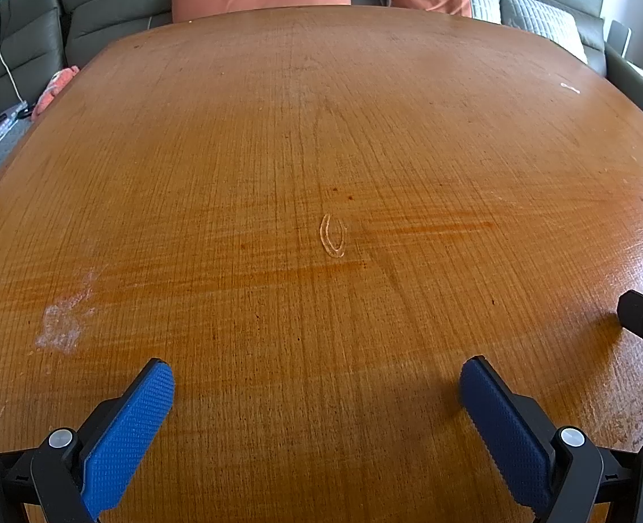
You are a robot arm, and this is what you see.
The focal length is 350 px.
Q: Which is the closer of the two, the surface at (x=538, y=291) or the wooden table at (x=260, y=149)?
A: The surface at (x=538, y=291)
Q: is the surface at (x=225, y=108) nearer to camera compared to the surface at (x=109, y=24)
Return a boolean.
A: True
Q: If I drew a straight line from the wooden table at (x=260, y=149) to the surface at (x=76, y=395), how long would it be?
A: Approximately 15.3 cm
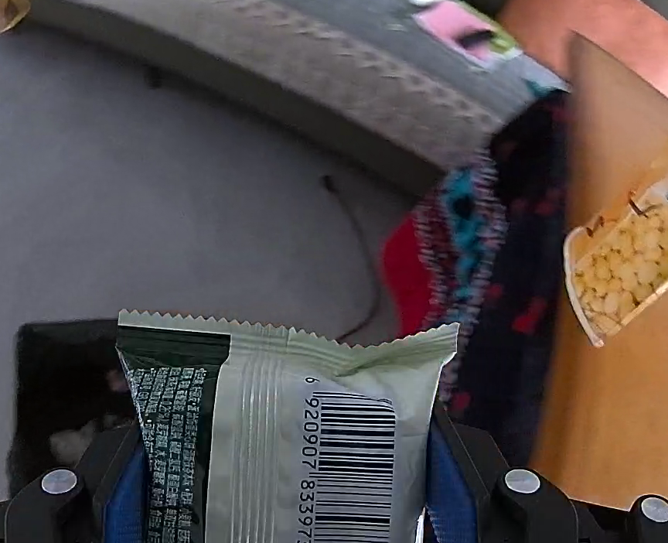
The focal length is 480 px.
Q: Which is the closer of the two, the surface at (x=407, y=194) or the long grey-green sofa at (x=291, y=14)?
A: The long grey-green sofa at (x=291, y=14)
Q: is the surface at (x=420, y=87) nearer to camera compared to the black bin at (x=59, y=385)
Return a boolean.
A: False
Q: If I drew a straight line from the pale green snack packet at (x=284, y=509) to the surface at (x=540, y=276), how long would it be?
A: Approximately 40.8 cm
